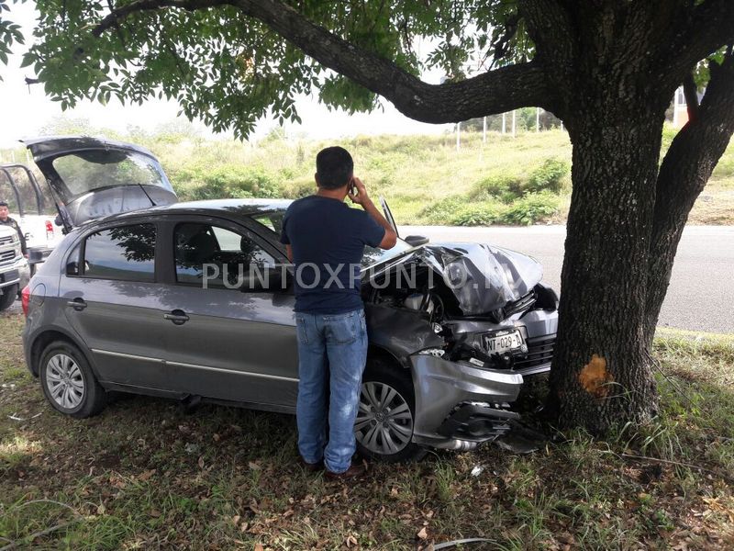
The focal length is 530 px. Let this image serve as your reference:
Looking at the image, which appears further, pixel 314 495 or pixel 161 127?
pixel 161 127

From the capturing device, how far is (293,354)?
10.7 feet

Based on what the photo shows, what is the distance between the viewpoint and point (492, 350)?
10.6 feet

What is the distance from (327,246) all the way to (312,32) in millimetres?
1517

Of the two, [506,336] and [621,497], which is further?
[506,336]

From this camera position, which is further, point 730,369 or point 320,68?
point 320,68

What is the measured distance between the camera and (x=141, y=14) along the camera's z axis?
5203 mm

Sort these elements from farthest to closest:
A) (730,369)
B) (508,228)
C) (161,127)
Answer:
(161,127) > (508,228) > (730,369)

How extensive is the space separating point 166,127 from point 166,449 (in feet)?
246

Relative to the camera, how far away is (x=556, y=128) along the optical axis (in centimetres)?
2825

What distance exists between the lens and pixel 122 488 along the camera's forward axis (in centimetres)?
313

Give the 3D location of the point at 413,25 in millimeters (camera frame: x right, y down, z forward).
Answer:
(510, -2752, 5863)

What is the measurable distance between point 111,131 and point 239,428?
1472 inches

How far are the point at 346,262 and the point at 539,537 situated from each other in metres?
1.63

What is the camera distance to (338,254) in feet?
9.25

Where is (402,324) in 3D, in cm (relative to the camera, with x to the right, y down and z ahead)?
(21, 29, 311)

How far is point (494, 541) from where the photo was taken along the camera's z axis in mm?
2504

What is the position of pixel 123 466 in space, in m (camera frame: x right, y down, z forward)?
(-1.55, 1.22, 3.40)

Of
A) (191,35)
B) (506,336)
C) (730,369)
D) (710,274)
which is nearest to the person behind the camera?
(506,336)

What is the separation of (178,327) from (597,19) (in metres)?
3.10

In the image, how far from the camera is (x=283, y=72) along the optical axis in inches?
217

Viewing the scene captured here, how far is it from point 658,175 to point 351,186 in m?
1.98

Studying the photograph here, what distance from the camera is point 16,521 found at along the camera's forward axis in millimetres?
2820
